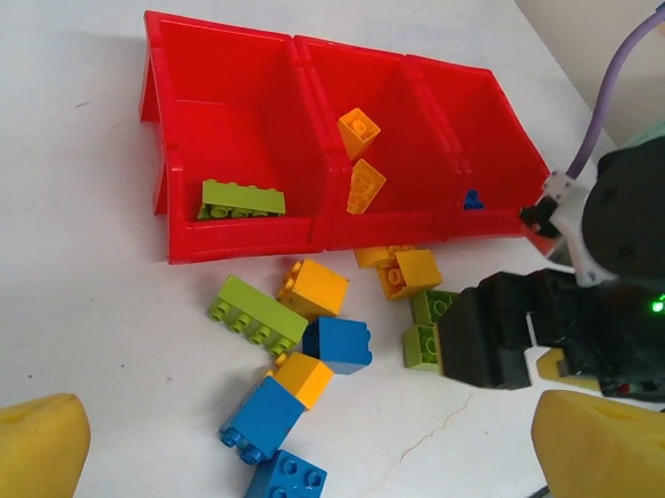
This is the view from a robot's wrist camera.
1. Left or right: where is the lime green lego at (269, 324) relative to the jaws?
Left
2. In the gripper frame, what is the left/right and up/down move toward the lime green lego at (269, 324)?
2.4 centimetres left, then 10.1 centimetres down
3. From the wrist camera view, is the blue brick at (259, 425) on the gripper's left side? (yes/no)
Yes
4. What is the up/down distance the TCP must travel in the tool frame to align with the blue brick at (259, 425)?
13.6 centimetres down
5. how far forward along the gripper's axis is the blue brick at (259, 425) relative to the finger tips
12.3 centimetres
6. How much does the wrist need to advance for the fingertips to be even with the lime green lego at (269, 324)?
17.6 centimetres
